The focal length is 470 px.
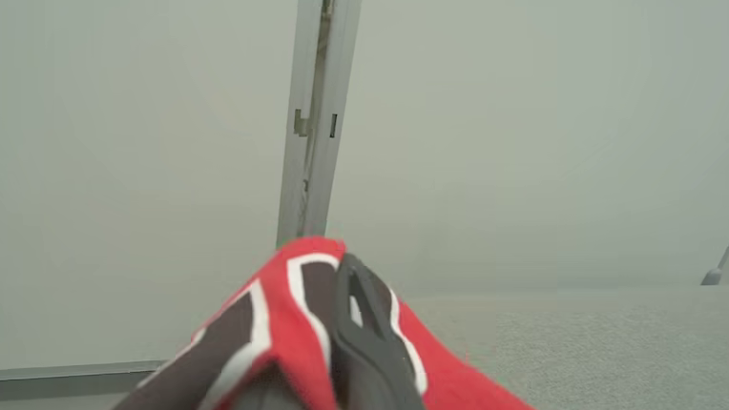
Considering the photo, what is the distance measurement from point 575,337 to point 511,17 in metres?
0.48

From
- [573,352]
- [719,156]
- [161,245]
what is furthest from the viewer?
[719,156]

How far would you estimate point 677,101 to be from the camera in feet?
2.98

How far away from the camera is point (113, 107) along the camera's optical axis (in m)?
0.59

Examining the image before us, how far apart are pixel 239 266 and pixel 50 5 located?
0.43 m

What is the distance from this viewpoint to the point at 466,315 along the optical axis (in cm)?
50.2

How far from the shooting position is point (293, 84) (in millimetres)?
666

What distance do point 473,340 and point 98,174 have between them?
1.711ft

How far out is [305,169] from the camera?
73.0cm

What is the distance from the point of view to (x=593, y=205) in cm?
93.7

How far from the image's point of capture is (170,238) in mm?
676

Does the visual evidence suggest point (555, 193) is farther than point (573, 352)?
Yes

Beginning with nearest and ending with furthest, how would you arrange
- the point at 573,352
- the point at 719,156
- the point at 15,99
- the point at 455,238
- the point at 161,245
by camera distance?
the point at 573,352, the point at 15,99, the point at 161,245, the point at 455,238, the point at 719,156

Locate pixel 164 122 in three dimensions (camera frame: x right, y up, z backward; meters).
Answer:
(-0.272, 0.113, -0.619)

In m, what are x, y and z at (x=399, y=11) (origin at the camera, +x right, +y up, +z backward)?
(0.048, 0.271, -0.680)

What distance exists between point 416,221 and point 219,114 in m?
0.37

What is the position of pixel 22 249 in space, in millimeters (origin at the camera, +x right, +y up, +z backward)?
(-479, -62, -604)

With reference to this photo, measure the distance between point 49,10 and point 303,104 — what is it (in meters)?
0.34

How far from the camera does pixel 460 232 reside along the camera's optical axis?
859 mm

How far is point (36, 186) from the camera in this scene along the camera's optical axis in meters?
0.58

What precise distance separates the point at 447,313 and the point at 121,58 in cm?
50.2

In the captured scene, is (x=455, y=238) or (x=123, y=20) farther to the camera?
(x=455, y=238)

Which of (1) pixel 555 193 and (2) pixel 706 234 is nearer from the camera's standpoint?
(1) pixel 555 193
